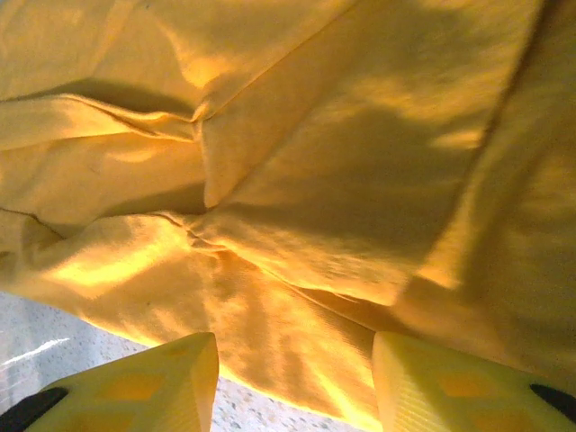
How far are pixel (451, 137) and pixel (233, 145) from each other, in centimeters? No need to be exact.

8 cm

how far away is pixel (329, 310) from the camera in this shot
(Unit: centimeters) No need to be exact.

12 cm

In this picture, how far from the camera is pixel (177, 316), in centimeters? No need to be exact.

18 cm

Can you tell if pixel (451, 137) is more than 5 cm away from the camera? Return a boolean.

True

